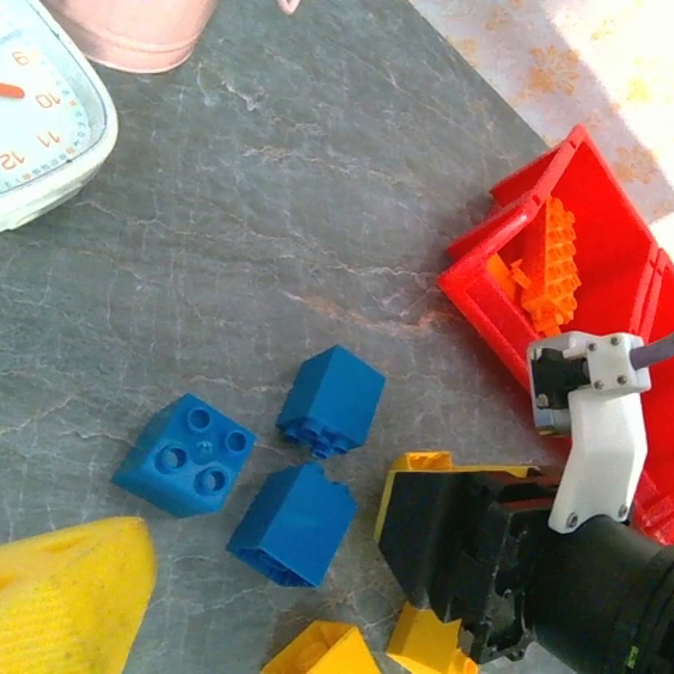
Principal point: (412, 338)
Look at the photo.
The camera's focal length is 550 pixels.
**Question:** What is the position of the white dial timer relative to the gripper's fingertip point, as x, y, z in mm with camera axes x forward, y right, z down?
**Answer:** [111, -139, -118]

